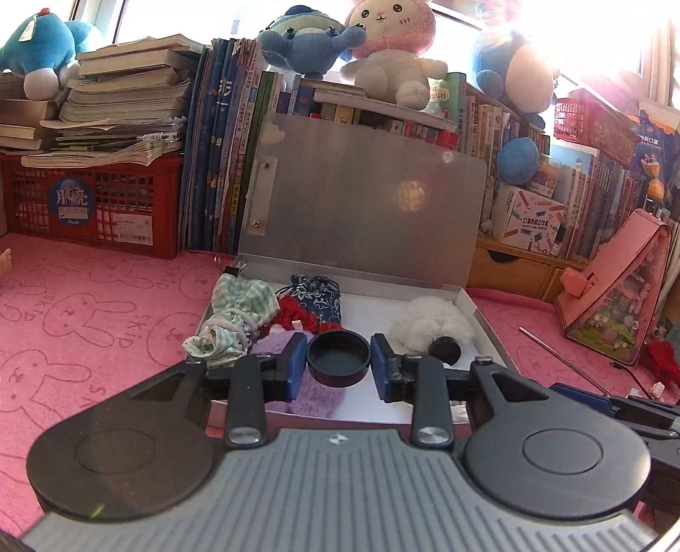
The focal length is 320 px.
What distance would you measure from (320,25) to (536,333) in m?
0.570

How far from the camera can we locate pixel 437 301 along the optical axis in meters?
0.345

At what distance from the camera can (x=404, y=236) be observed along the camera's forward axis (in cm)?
41.6

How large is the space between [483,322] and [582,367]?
201 millimetres

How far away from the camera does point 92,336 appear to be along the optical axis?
228 millimetres

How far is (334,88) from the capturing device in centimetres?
37.9

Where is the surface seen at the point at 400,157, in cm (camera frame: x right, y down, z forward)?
(8.0, -14.5, 40.0)

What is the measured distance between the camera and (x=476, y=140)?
17.97 inches

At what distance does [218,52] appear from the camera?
0.999 feet

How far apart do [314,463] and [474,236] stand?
0.425 metres

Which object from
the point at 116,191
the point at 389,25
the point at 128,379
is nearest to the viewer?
the point at 128,379

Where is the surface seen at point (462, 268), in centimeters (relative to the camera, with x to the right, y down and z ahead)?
(17.2, 0.3, 42.6)

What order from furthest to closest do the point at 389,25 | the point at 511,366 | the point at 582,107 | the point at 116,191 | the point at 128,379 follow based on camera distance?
1. the point at 582,107
2. the point at 389,25
3. the point at 116,191
4. the point at 511,366
5. the point at 128,379

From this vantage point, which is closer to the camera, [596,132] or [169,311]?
[169,311]

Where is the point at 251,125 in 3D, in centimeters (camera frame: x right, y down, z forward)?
(-11.3, -18.2, 36.9)

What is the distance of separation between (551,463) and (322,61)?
1.559ft

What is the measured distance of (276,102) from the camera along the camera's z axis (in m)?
0.368

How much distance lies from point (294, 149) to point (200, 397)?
0.354m

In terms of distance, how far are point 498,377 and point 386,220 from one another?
1.117 ft

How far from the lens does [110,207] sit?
351 millimetres

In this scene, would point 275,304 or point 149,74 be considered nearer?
point 275,304

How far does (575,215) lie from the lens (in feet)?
1.525
